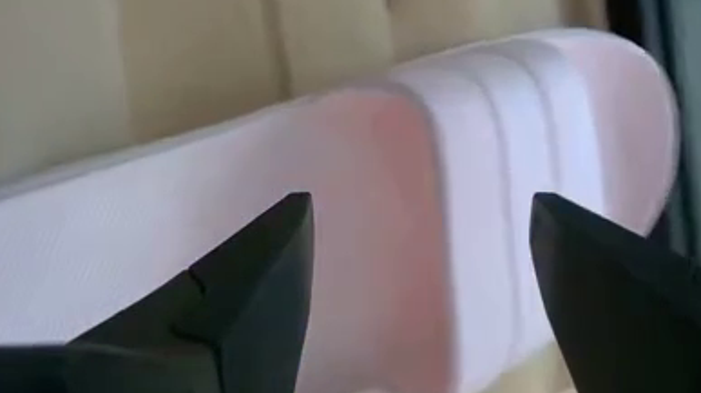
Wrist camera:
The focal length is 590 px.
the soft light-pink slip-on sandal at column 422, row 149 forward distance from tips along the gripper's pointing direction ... 1.4 inches.
